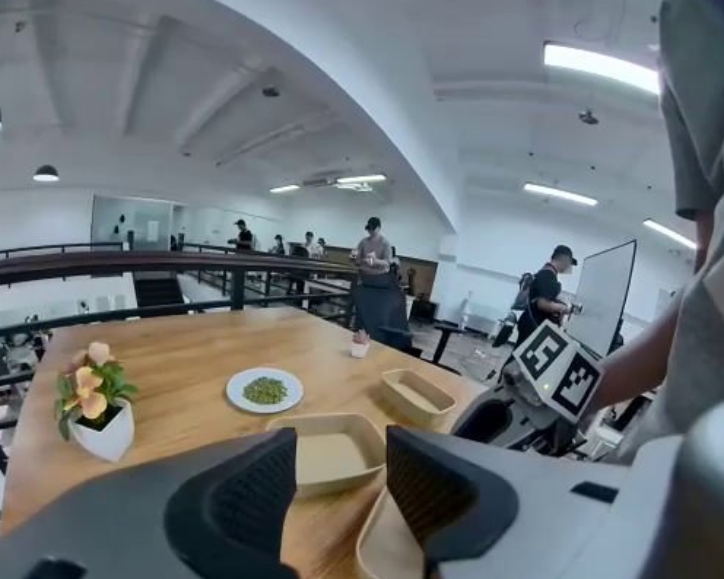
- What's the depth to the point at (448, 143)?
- Approximately 122.9 in.
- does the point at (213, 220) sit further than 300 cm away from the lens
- yes
